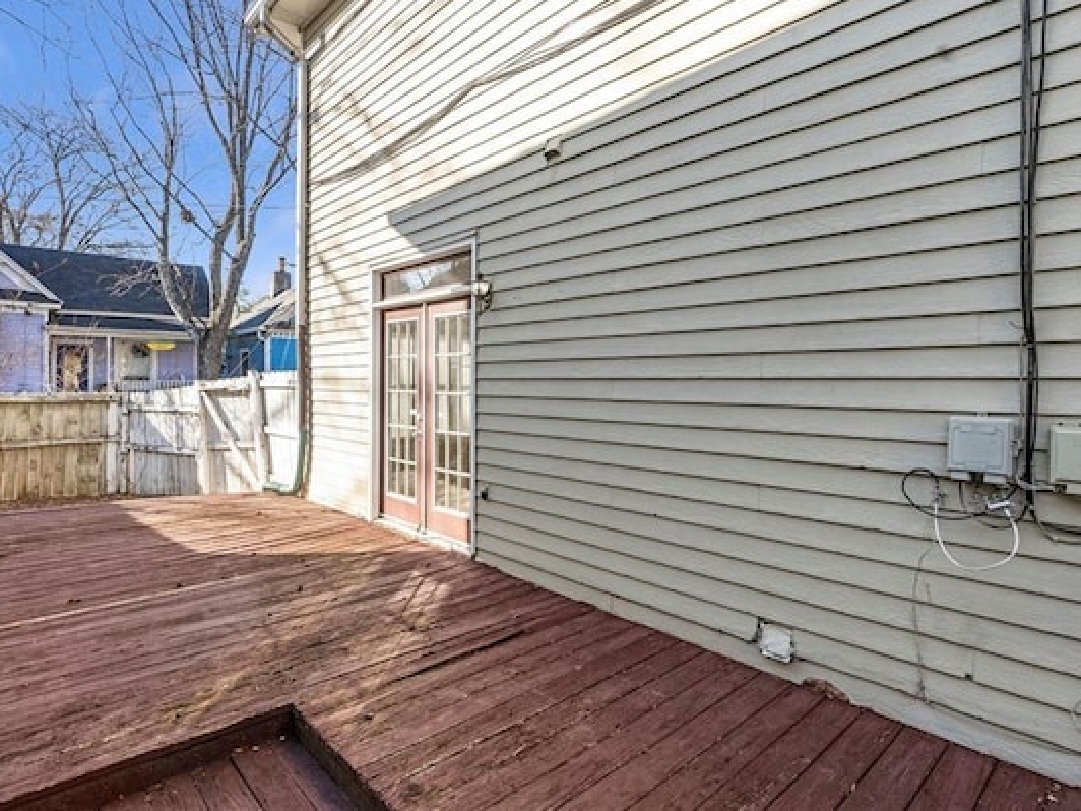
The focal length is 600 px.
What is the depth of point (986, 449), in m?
1.924
